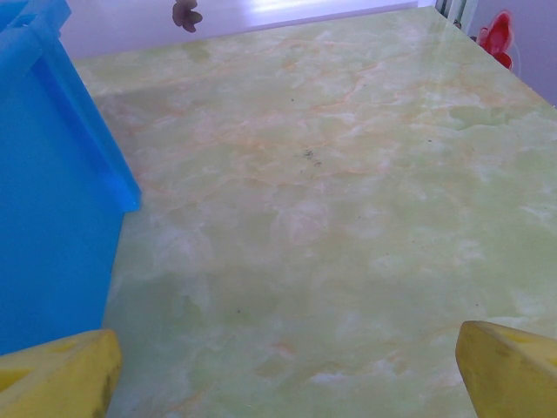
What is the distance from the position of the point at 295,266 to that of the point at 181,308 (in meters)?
0.062

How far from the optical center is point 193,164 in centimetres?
24.0

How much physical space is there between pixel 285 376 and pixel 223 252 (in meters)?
0.074

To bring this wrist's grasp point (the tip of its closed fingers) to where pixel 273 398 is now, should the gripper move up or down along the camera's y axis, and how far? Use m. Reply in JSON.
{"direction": "down", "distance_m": 0.042}

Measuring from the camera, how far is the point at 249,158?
9.39 inches

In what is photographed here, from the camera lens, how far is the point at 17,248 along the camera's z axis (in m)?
0.116

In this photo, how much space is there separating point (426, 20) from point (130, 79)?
315 mm

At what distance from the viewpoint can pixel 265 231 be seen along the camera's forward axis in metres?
0.197

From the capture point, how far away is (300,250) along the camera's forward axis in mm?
186

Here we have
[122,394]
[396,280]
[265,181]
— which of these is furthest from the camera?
[265,181]

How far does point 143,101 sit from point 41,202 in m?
0.193

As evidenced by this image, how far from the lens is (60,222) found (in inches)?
5.73

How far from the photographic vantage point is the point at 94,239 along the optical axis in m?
0.173

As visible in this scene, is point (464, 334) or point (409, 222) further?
point (409, 222)

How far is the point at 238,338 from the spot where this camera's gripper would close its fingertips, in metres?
0.073

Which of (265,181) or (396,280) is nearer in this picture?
(396,280)

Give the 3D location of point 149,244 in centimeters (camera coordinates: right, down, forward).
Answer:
(-7.7, 2.0, 19.7)

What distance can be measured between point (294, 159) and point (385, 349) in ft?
0.438

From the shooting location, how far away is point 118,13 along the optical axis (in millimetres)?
364

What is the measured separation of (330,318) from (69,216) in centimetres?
12.9

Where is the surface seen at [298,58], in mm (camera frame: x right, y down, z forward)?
(17, -146, 328)

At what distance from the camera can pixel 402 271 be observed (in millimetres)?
173

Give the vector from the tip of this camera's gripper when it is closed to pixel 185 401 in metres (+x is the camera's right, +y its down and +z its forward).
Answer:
(-0.042, 0.045, 0.049)

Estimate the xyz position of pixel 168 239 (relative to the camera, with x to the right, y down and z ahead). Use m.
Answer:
(-0.066, 0.017, 0.199)

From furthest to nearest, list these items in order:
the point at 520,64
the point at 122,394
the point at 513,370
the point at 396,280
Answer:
1. the point at 520,64
2. the point at 396,280
3. the point at 122,394
4. the point at 513,370

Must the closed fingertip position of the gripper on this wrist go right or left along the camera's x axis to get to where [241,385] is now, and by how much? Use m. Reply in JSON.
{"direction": "left", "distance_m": 0.019}

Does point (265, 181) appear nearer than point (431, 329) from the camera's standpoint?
No
